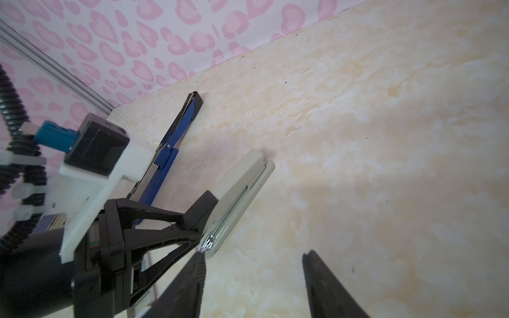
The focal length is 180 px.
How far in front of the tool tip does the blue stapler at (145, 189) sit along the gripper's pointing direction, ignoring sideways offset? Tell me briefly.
Around 0.217 metres to go.

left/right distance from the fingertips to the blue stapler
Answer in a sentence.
I'd say 0.199 metres to the left.

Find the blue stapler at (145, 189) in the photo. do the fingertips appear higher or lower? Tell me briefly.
The fingertips are lower in the photo.

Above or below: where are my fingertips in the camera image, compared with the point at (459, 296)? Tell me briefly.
In the camera image, the fingertips are above the point at (459, 296).

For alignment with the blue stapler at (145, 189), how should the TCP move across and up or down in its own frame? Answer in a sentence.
Go 0.199 metres to the left and 0.111 metres down.

